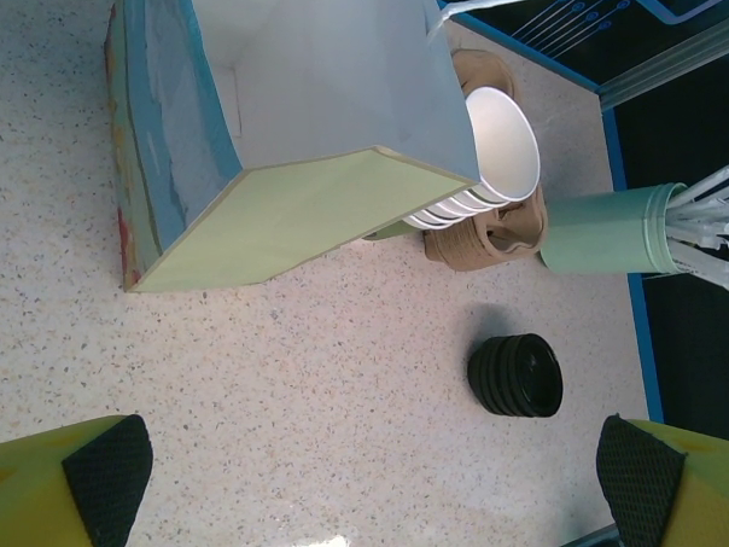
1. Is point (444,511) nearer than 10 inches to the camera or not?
No.
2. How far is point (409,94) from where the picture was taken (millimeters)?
Estimated at 239 millimeters.
